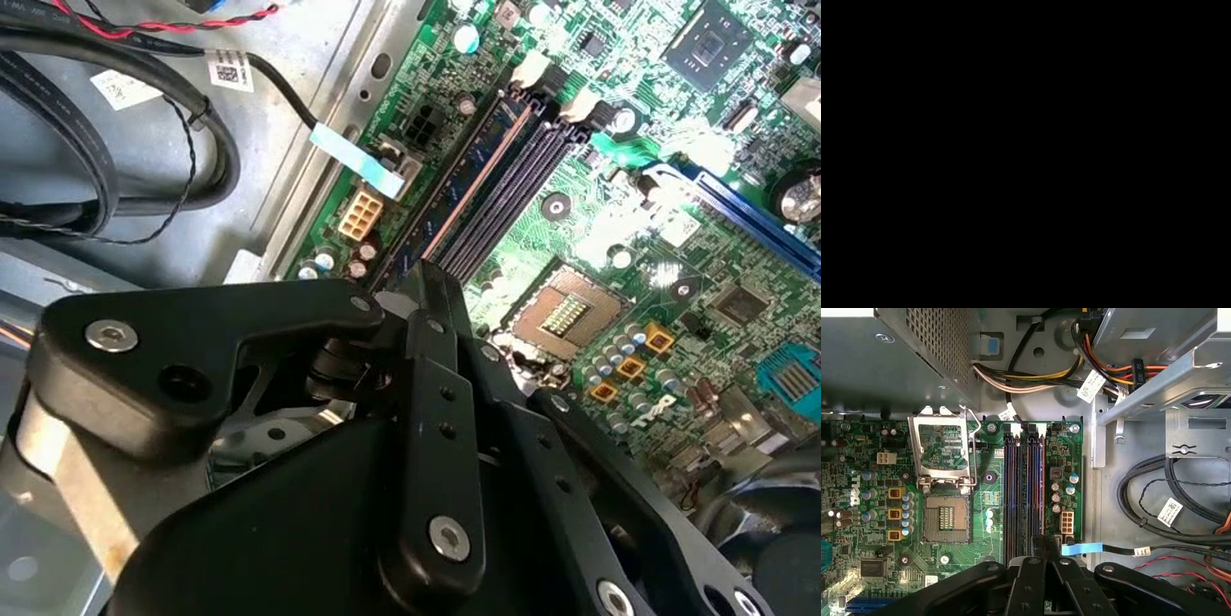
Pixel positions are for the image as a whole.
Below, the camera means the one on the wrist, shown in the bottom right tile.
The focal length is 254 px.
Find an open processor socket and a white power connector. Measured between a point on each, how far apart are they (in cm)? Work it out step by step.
Open processor socket: pixel (947, 513), depth ~ 22.3 cm
White power connector: pixel (1066, 522), depth ~ 20.9 cm
Offset across the image ~ 10.4 cm
Depth offset = 22.3 - 20.9 = 1.4 cm
Total distance = sqrt(offset across the image**2 + depth offset**2) = sqrt(10.4**2 + 1.4**2) = 10.5 cm
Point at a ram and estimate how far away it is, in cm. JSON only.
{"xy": [1036, 481], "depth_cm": 21.5}
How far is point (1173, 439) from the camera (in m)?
0.175
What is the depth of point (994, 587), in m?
0.100
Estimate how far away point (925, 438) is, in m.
0.223
